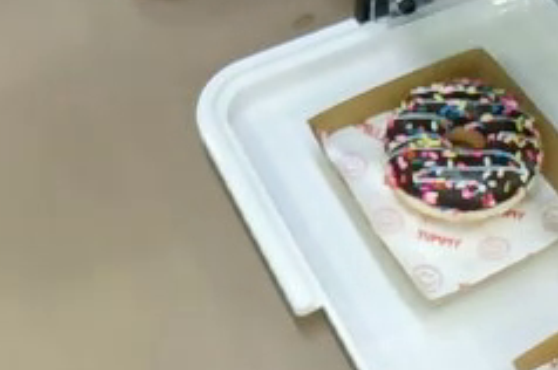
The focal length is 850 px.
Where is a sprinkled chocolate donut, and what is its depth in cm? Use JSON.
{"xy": [465, 153], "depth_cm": 48.7}
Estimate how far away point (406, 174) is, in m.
0.486
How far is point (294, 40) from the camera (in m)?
0.545
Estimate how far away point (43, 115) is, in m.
0.543
